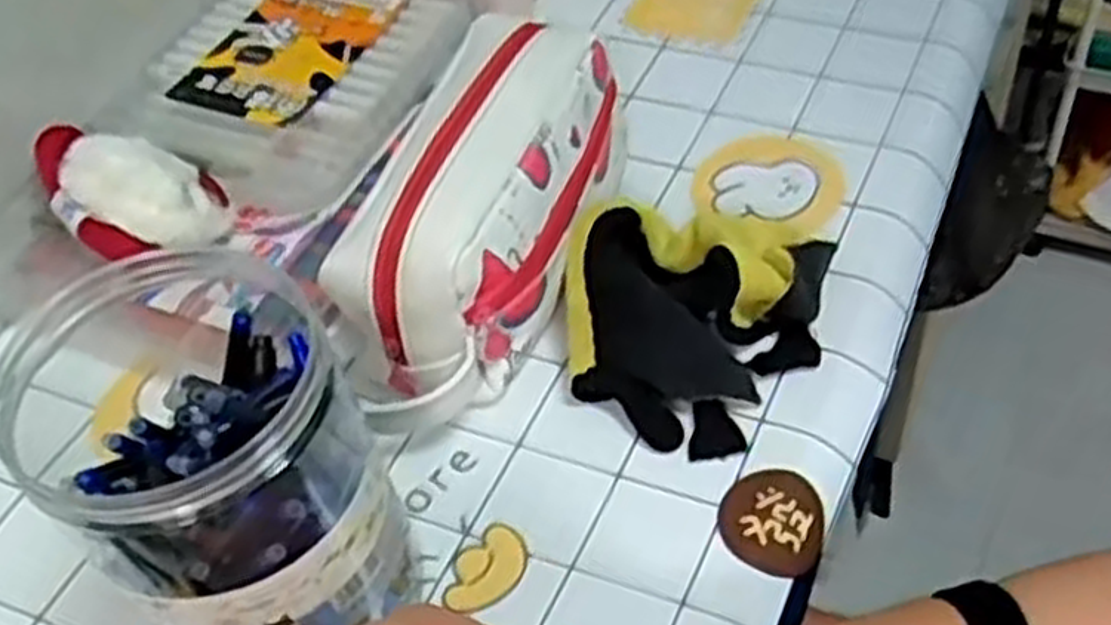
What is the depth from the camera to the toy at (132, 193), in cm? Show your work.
Edges: (37, 178), (233, 216)
Actual span across the view ≈ 9.2 cm
Span in the image = √((233 − 37)² + (216 − 178)²) = 200 px
Focal length ≈ 1090 px
Distance = focal length × actual span / span in the image = 1090 × 9.2 / 200 = 50.1 cm
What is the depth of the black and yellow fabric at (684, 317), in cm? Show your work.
Edges: (567, 343), (819, 343)
Actual span across the view ≈ 11.6 cm
Span in the image = 819 − 567 = 252 px
Distance = focal length × actual span / span in the image = 1090 × 11.6 / 252 = 50.2 cm
